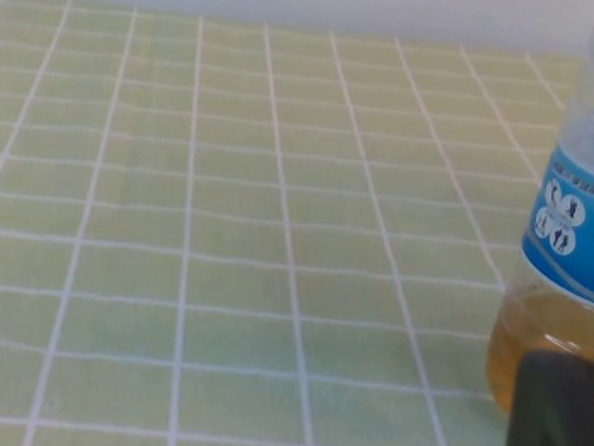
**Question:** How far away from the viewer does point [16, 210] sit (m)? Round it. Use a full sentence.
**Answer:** Along the camera's viewing axis, point [16, 210] is 0.45 m out.

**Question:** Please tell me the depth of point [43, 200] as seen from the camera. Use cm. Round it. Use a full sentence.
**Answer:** The distance between the lens and point [43, 200] is 47 cm.

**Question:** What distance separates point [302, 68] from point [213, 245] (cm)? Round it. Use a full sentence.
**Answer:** A string stretched from point [302, 68] to point [213, 245] would measure 24 cm.

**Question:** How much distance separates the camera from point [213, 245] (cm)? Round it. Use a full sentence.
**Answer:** The camera sees point [213, 245] at a depth of 46 cm.

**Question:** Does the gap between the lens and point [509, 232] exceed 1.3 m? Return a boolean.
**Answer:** False

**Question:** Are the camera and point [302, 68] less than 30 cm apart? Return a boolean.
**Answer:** False

